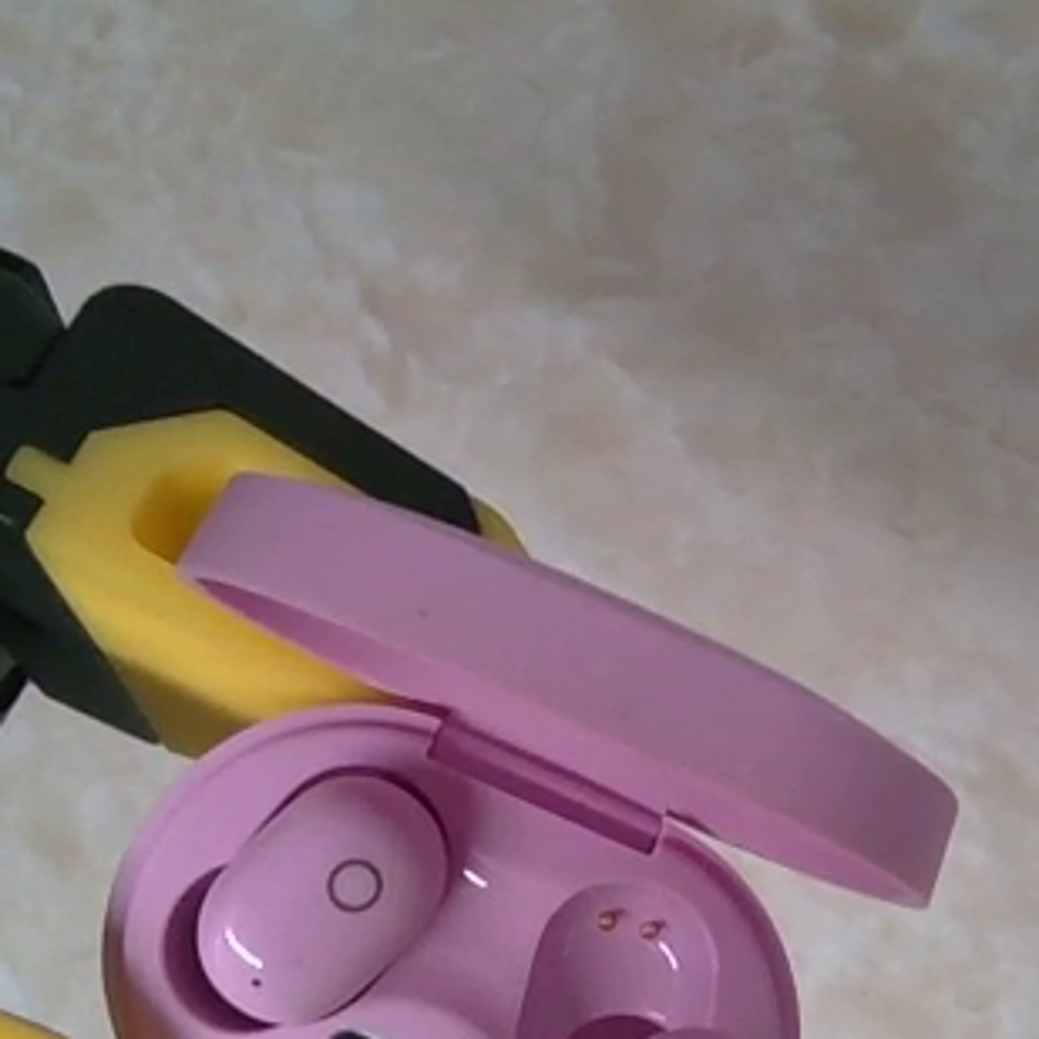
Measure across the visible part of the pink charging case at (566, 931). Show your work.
Physical size ≈ 5.7 cm
Edge pixels: (184, 778), (799, 1024)
Size in the image = √((799 - 184)² + (1024 - 778)²) = 662 px
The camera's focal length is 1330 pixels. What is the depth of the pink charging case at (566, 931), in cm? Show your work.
Depth = focal length × physical size / size in the image = 1330 × 5.7 / 662 = 11.5 cm
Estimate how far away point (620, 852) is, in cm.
11.4
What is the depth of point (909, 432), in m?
0.434
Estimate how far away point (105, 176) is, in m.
0.495
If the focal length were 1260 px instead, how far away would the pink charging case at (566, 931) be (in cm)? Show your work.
Depth = focal length × physical size / size in the image = 1260 × 5.7 / 662 = 10.8 cm
